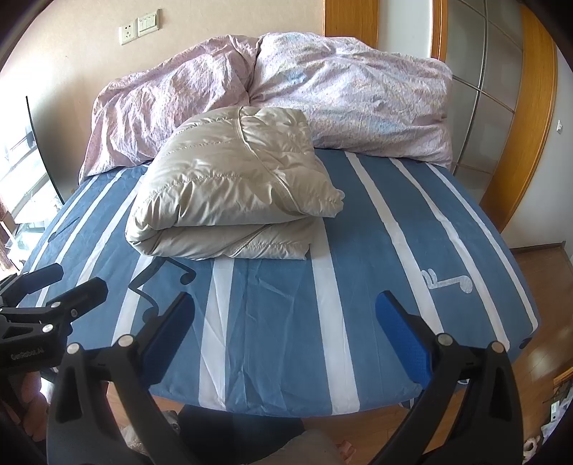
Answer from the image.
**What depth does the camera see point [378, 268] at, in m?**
The depth is 0.280 m.

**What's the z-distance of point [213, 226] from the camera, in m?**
Around 0.255 m.

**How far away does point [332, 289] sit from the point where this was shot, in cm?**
25.9 cm from the camera.

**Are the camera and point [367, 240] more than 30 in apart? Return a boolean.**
False

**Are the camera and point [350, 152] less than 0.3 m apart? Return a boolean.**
False

